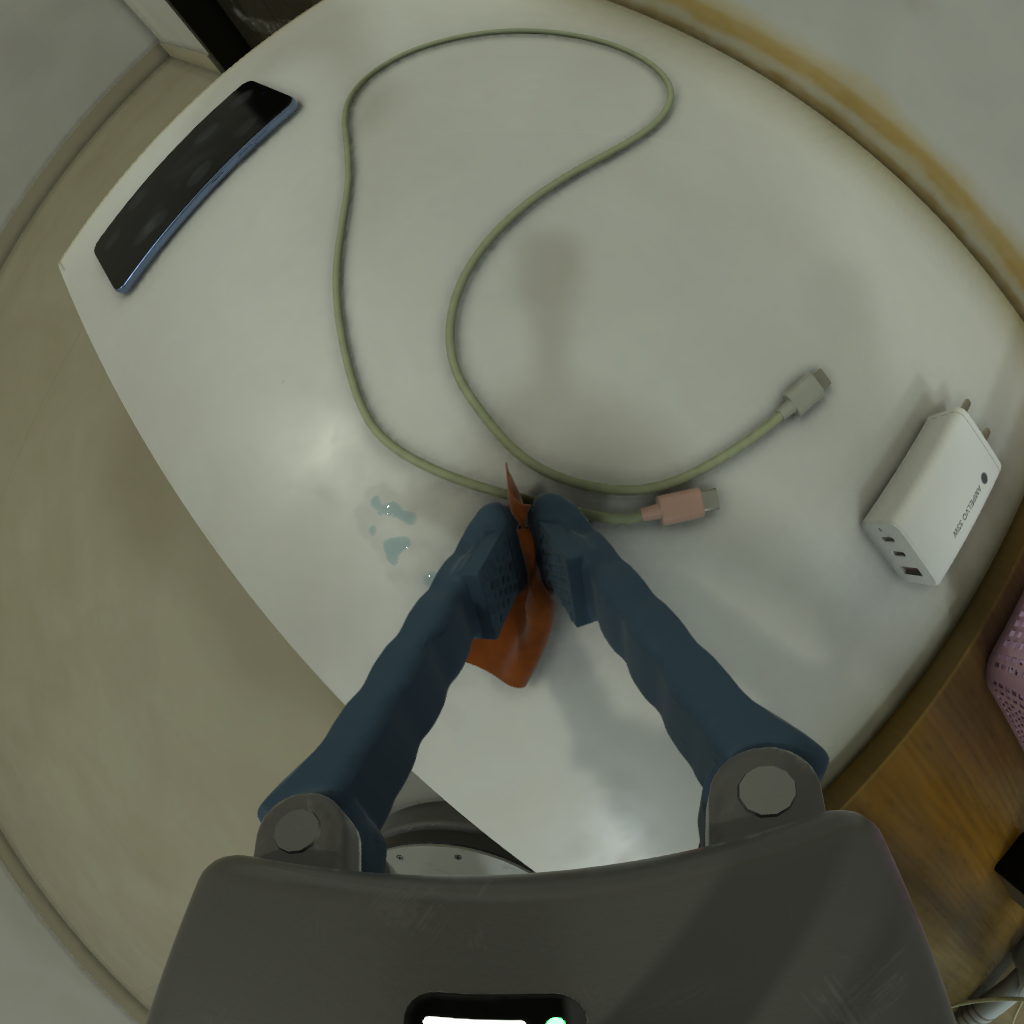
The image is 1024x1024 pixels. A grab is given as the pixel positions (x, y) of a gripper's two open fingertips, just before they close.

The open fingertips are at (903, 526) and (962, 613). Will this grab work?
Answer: No

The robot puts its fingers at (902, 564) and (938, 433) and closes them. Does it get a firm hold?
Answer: No

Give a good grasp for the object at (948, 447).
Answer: [[840, 465], [952, 585]]

